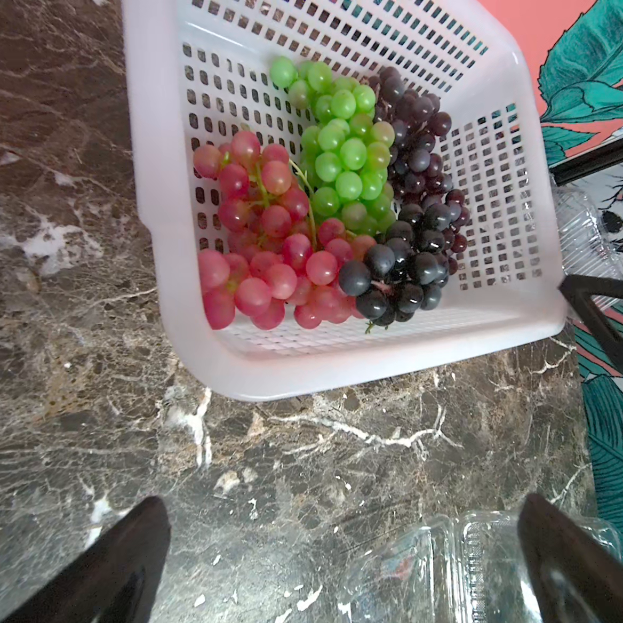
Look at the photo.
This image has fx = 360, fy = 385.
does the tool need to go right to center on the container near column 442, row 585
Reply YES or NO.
YES.

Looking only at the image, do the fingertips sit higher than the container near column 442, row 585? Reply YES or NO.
YES.

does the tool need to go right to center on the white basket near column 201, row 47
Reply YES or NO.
NO.

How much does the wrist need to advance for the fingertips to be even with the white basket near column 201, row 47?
About 23.4 cm, forward only.

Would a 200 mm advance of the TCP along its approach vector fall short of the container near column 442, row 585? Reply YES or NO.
NO.

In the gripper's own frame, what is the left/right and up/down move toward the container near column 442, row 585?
It's 9.5 cm right and 27.3 cm down.

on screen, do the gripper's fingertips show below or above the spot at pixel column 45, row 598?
In the shot, the gripper's fingertips are above the spot at pixel column 45, row 598.

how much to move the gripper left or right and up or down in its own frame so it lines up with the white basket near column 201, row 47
Shift 9.5 cm left and 12.8 cm up.

